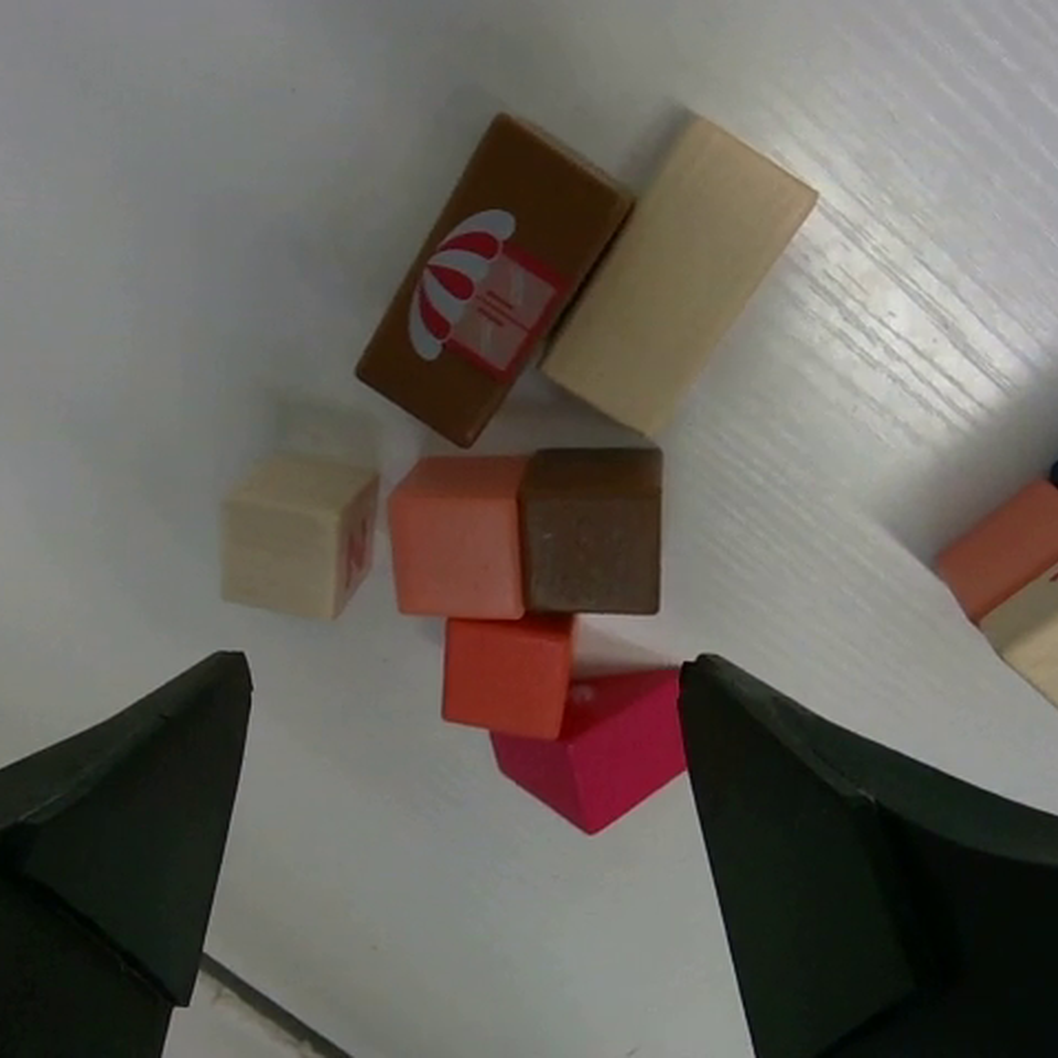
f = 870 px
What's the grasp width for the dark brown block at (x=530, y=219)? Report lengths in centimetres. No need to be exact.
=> Approximately 3 centimetres.
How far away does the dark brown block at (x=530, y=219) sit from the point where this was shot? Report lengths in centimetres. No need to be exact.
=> Approximately 16 centimetres.
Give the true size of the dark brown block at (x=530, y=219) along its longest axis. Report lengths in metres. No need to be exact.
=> Approximately 0.06 metres.
